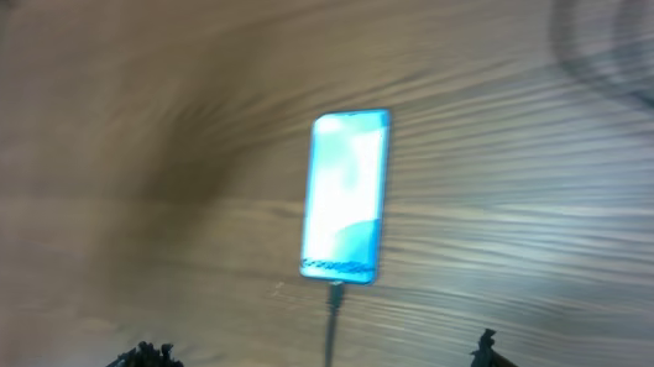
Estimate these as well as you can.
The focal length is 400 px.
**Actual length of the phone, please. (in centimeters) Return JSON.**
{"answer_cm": 15.9}

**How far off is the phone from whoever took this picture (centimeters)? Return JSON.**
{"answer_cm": 37.4}

